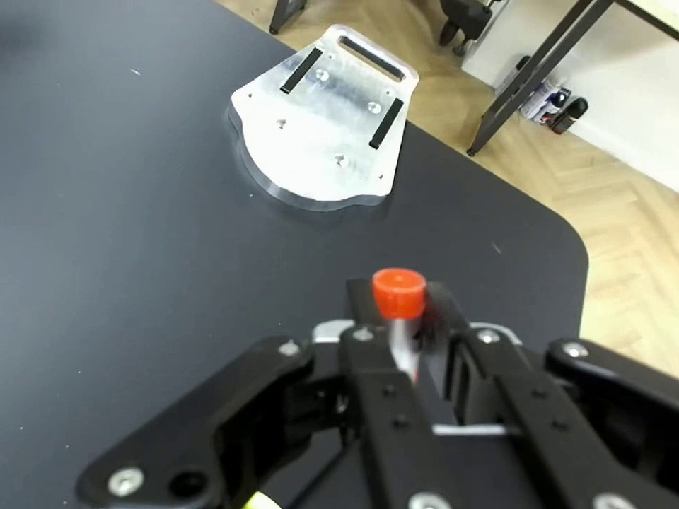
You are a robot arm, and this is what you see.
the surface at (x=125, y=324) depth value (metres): 0.391
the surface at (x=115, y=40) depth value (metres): 0.529
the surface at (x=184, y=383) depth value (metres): 0.387
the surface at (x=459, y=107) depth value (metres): 2.069
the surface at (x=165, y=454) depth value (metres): 0.086
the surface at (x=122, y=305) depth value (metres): 0.397
